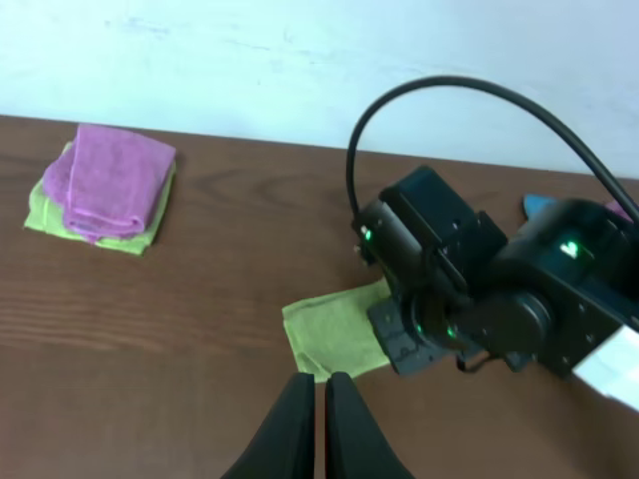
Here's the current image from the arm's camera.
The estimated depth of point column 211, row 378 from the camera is 0.490 m.
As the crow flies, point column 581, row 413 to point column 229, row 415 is 0.445 m.
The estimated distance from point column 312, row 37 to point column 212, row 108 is 0.190 m.
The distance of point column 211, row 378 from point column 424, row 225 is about 0.336 m.
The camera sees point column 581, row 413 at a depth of 0.554 m.
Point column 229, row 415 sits 0.473 m from the camera.
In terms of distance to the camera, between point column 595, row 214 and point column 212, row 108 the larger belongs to point column 212, row 108.
